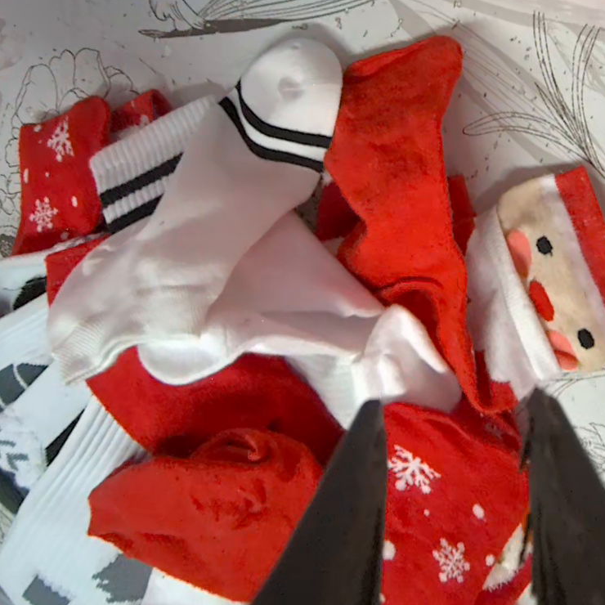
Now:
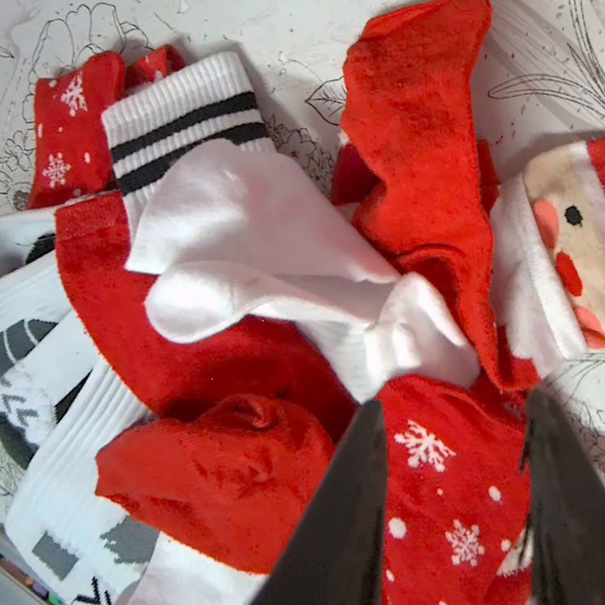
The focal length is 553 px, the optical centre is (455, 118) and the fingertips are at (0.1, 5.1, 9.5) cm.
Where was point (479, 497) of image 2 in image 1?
[464, 515]
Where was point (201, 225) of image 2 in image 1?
[192, 267]
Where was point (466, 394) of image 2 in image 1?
[449, 418]
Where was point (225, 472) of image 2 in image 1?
[221, 505]
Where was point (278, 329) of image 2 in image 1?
[268, 365]
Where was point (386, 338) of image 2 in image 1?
[372, 369]
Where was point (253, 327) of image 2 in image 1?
[244, 364]
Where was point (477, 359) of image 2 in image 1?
[458, 384]
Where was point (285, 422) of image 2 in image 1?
[278, 453]
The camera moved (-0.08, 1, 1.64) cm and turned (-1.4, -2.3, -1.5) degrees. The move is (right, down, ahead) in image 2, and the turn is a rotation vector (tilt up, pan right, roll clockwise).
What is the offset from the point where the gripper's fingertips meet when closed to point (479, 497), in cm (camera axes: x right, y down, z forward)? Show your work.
Same point in image 1: (464, 515)
Lens distortion: small
Without the rotation = (464, 515) rotated by (1.4, 2.3, 1.5) degrees = (476, 496)
Disparity in x = 476 - 479 = -3 px, too small to triangulate
Estimated depth ≈ 22.2 cm
Right of the camera ≈ 1.0 cm
Down from the camera ≈ 14.2 cm
From the fingertips = (right, down, depth) - fingertips = (1.0, 14.2, 22.2) - (0.1, 5.1, 9.5) = (0.9, 9.1, 12.7) cm
Between the fingers? no
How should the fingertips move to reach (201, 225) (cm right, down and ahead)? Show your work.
Same point in image 1: (192, 267)
Lens distortion: small, but non-square pixels can throw off triangulation
Estimated depth ≈ 22.0 cm
Right of the camera ≈ -10.1 cm
Down from the camera ≈ 4.0 cm
From the fingertips = (right, down, depth) - fingertips = (-10.1, 4.0, 22.0) - (0.1, 5.1, 9.5) = (-10.2, -1.1, 12.5) cm
Between the fingers? no
